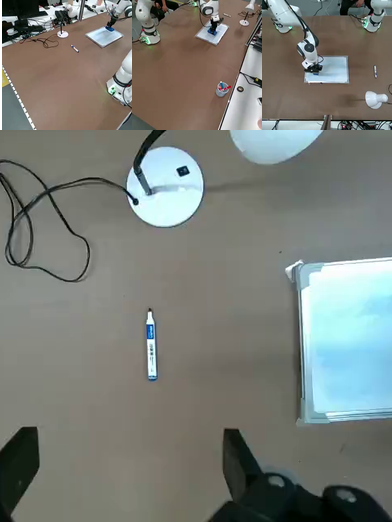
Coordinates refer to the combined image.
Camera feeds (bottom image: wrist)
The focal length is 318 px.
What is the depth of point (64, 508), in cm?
64.2
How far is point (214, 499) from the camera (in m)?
0.62
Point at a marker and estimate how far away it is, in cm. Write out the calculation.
Pixel: (150, 343)
Opposite edges: (149, 308), (153, 380)
Size in the image = sqrt((153 - 149)^2 + (380 - 308)^2) = 72 px
Physical size: about 13.7 cm
Depth = focal length * physical size / size in the image = 318 * 13.7 / 72 = 60.5 cm
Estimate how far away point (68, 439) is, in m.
0.63
